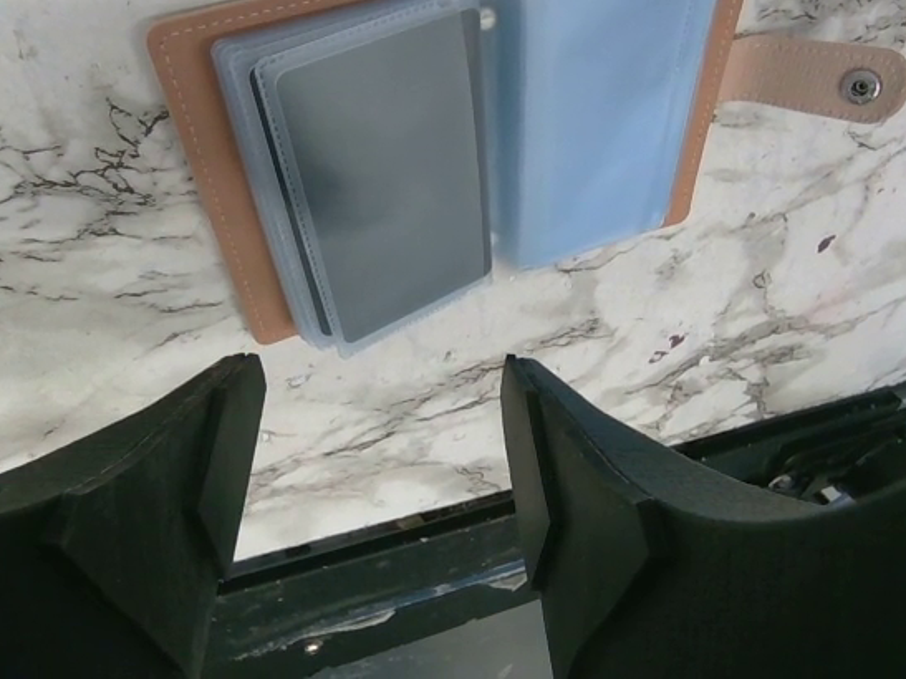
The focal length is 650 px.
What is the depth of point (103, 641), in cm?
7.5
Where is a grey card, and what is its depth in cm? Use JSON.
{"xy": [380, 123], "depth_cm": 15.8}
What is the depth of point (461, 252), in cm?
19.5
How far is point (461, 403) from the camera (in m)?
0.276
